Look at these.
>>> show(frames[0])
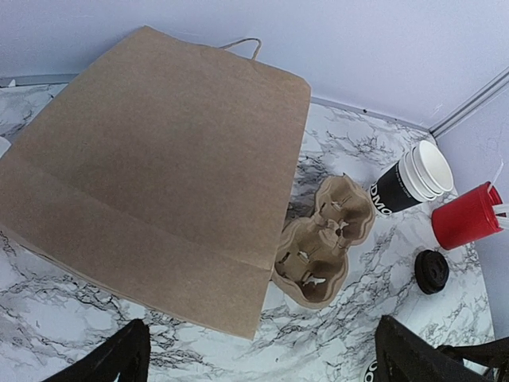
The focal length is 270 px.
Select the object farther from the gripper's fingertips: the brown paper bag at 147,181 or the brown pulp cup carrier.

the brown pulp cup carrier

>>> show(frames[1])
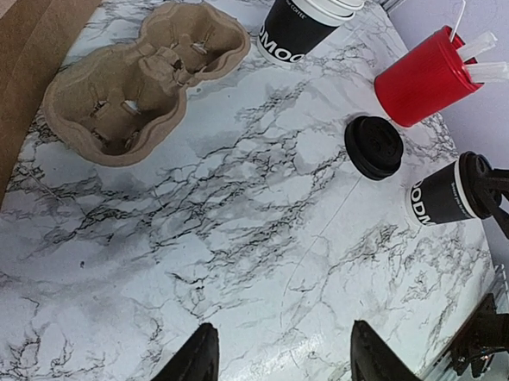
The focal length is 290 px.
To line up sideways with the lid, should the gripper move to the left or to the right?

right

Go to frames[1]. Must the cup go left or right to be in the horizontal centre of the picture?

left

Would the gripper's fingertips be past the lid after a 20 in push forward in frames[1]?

yes

